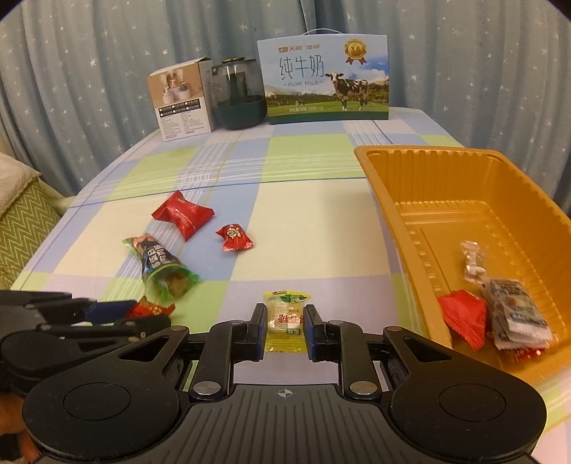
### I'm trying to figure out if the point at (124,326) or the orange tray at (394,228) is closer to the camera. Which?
The point at (124,326)

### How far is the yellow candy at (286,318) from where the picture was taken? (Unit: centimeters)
13.7 centimeters

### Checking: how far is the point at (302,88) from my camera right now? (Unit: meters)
0.496 meters

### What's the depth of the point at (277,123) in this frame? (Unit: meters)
0.553 meters

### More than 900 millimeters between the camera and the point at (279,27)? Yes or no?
No

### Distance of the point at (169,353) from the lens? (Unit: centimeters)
7.0 centimeters

